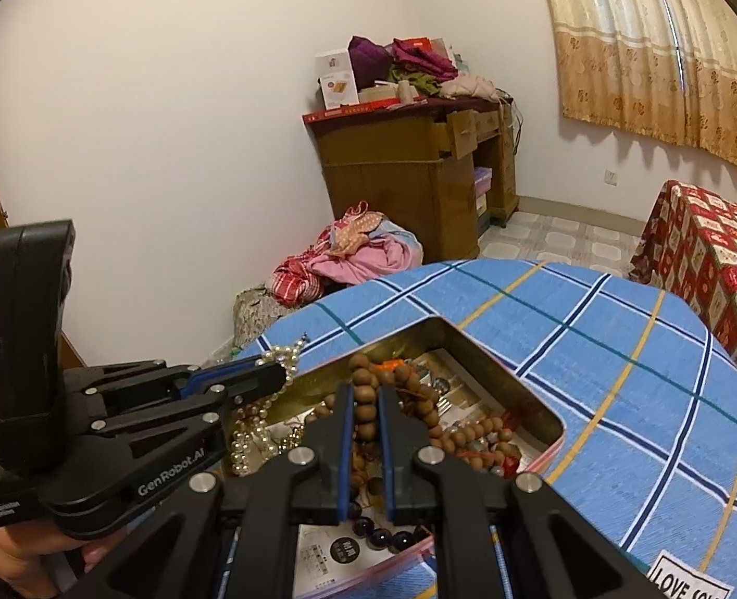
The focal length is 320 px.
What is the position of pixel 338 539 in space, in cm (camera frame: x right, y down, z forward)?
(-1.8, 15.2, 16.1)

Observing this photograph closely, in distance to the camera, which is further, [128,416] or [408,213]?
[408,213]

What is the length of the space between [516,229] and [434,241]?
35.04 inches

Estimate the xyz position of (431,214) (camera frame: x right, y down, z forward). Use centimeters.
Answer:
(23.8, -32.5, 117.3)

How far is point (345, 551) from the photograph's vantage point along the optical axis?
15.3 cm

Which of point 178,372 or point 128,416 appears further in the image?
point 178,372

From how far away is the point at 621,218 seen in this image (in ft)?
5.08

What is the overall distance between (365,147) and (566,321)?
1112 millimetres

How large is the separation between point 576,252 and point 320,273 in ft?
4.53

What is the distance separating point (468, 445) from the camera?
16.4cm

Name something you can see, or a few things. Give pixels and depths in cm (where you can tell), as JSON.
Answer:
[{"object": "metal tin", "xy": [475, 359], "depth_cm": 23.4}, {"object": "brown wooden bead string", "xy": [365, 389]}, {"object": "red patterned cover", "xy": [724, 269]}, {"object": "blue plaid cloth", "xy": [604, 384], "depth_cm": 20.7}, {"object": "wooden desk", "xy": [423, 176], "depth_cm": 109.7}, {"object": "pearls", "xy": [284, 356], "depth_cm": 18.6}]

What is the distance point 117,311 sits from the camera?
818 mm

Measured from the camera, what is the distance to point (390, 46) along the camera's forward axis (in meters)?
1.30

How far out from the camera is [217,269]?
3.600 ft

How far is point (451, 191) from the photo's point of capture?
3.811 ft

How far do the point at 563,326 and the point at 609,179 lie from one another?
1972 mm

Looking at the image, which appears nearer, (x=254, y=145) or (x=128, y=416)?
(x=128, y=416)

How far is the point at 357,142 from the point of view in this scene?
118.0cm
